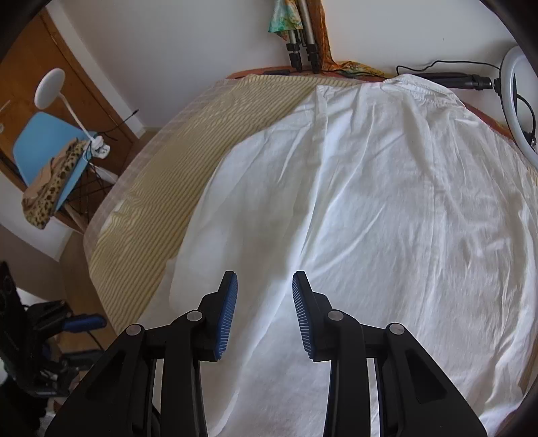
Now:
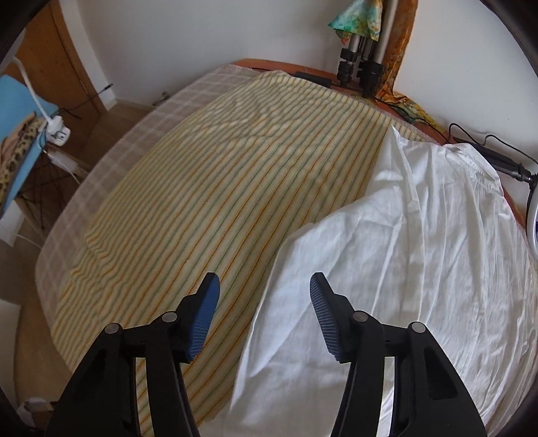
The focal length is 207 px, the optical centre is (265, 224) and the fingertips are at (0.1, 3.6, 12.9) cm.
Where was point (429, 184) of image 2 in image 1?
[355, 107]
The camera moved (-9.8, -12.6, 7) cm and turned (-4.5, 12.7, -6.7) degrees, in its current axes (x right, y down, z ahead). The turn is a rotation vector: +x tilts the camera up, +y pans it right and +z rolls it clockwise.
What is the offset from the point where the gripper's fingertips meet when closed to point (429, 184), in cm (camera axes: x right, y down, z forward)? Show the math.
In image 1: (355, 107)
Lens distortion: too large to triangulate
Estimated depth ≈ 17.9 cm
Right of the camera ≈ 18.9 cm
Down from the camera ≈ -4.6 cm
From the fingertips = (right, down, depth) − fingertips = (18.9, -4.6, 17.9) − (0.1, 3.6, 12.9) = (18.8, -8.2, 5.0) cm
If I closed now, would that point be between the fingertips? no
